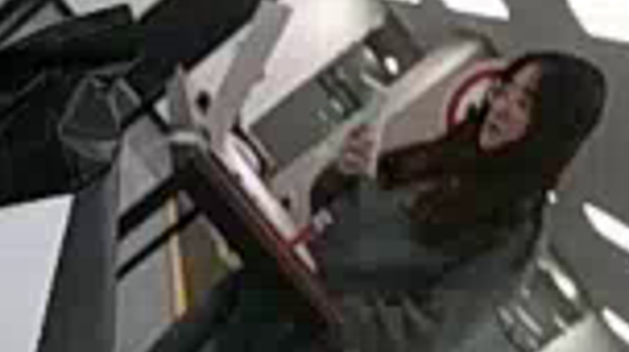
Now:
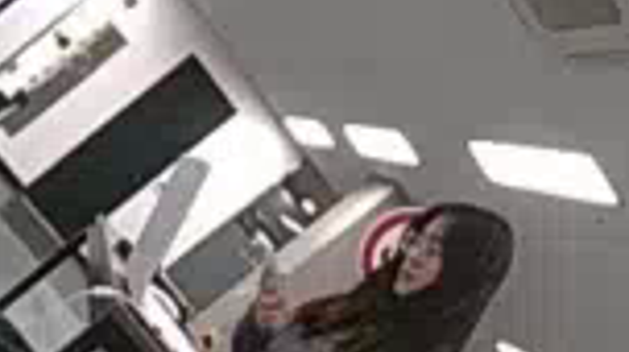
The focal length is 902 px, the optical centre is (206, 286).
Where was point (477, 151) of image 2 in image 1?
[574, 1]
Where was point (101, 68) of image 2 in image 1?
out of view
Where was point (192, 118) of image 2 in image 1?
out of view
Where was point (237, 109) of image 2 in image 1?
out of view
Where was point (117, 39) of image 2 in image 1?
out of view
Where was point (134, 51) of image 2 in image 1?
out of view
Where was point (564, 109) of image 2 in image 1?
out of view
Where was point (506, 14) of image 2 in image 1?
out of view
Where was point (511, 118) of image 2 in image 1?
out of view
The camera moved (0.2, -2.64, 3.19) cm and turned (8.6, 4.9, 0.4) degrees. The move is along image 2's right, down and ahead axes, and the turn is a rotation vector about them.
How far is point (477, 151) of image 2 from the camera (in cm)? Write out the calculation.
Same point in image 1: (574, 1)
Lens distortion: small
Corrected for the turn = (574, 1) rotated by (-8.6, -4.9, -0.4) degrees = (475, 148)
Parallax in y = 148 - 151 = -3 px, too small to triangulate
Depth by eye ≈ 472.8 cm
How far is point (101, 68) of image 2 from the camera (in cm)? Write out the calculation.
Same point in image 1: out of view, so can't triangulate
Depth by eye ≈ 694.6 cm
